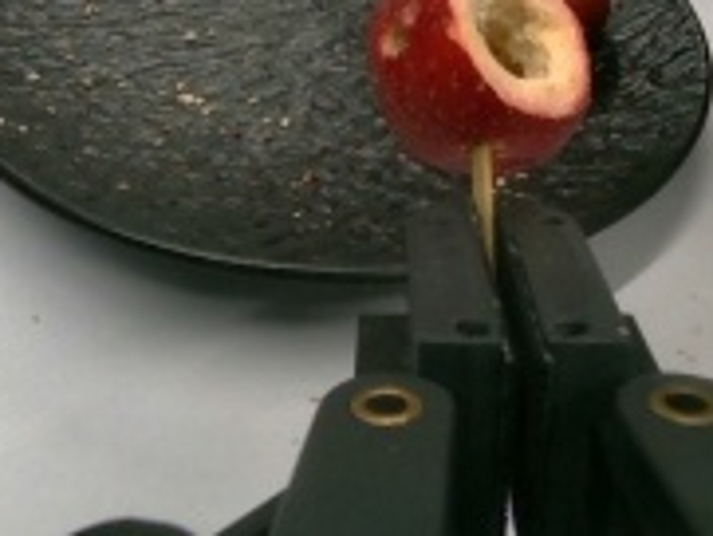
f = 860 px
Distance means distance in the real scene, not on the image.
Prompt: how far pixel (659, 388) from pixel (289, 297)
Response: roughly 12.6 centimeters

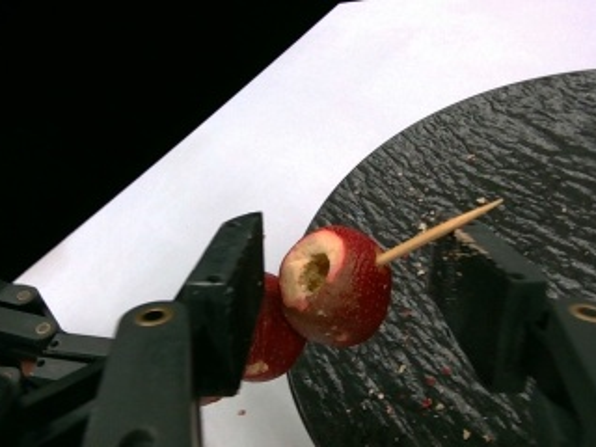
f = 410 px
Prompt: how far pixel (488, 319) from pixel (593, 127)
Response: roughly 14.7 centimeters

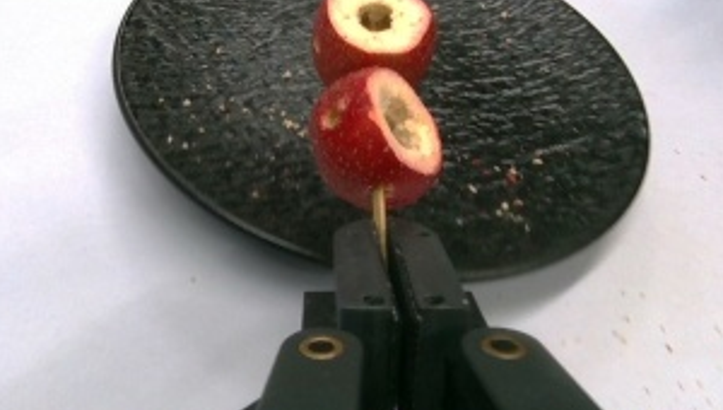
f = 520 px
Prompt: how far pixel (620, 34) from pixel (345, 312)
Response: roughly 28.7 centimeters

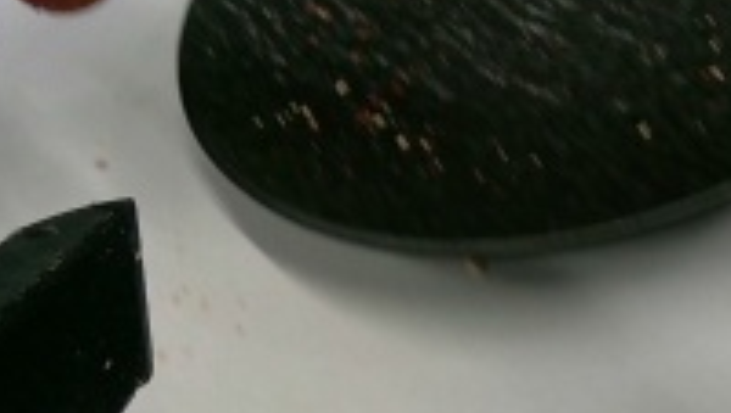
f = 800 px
Prompt: how far pixel (264, 16) from pixel (279, 82)
Response: roughly 3.2 centimeters

